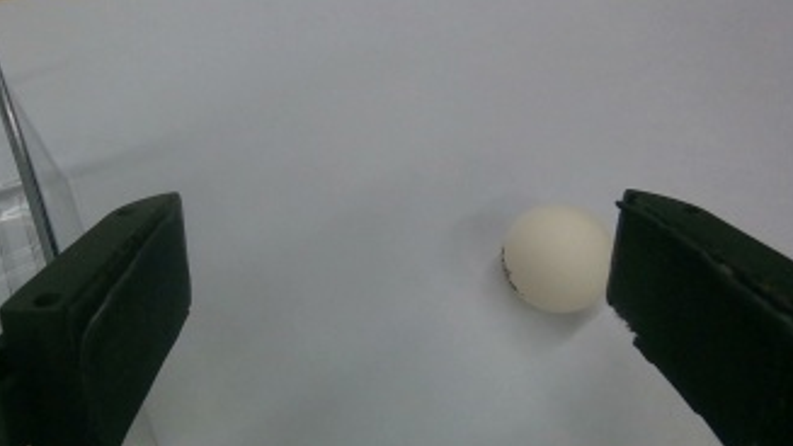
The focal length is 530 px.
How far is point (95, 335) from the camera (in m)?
0.067
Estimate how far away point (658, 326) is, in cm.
7.1
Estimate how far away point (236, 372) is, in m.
0.181
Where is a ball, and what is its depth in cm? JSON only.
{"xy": [558, 258], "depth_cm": 17.9}
